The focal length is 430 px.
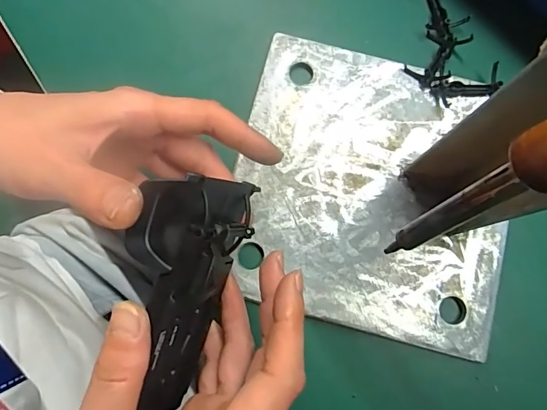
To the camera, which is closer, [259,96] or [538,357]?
[259,96]

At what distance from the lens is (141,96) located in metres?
0.222

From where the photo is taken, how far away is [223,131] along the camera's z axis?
0.237m

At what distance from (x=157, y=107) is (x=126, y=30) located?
5.77 inches

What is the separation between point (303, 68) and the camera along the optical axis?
0.322 metres

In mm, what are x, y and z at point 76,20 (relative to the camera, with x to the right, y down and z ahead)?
(-154, -144, 337)

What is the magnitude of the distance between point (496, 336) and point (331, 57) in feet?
0.977

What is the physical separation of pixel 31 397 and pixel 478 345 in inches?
11.16

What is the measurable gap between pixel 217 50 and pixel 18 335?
9.62 inches

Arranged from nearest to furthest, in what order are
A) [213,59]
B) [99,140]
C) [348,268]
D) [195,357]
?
[99,140] → [195,357] → [348,268] → [213,59]

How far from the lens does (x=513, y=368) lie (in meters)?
0.378

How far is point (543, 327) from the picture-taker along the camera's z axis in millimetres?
380

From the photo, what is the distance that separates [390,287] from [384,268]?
0.013 meters

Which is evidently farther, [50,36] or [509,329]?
[509,329]

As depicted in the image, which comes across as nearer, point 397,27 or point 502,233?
point 502,233

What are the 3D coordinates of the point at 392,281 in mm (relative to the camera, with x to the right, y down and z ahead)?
(80, 52, 290)

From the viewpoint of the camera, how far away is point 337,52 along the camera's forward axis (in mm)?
320

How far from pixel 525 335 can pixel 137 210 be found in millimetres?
374

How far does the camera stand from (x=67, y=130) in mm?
208

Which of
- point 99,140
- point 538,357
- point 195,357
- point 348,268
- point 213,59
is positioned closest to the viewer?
point 99,140

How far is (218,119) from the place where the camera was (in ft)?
0.767

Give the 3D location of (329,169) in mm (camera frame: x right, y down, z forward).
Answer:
(40, -25, 305)

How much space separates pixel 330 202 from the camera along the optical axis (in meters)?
0.300
